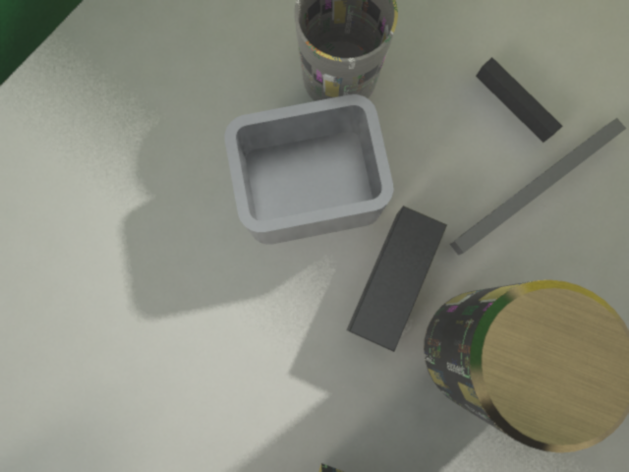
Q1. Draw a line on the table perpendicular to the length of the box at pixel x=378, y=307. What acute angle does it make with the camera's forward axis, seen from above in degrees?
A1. about 66 degrees

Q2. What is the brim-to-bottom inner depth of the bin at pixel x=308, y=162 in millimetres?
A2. about 45 mm

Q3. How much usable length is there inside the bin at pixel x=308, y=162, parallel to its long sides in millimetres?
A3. about 76 mm

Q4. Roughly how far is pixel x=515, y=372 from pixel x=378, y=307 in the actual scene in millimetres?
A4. about 99 mm

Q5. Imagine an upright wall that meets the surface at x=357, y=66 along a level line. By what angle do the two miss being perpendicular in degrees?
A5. about 89 degrees

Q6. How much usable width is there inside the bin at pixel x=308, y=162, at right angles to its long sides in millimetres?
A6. about 57 mm

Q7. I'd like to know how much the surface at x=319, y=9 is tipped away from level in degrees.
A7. about 88 degrees

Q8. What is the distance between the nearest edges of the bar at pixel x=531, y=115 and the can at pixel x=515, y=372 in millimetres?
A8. about 107 mm

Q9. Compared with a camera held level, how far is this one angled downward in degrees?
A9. about 81 degrees

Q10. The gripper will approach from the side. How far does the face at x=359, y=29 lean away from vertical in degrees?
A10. about 2 degrees

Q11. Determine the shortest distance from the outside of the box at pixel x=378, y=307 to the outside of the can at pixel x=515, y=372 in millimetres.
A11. about 17 mm

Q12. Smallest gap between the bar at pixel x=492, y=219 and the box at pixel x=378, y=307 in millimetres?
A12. about 10 mm

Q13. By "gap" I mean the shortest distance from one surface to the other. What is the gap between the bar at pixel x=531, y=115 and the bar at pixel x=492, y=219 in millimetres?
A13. about 16 mm

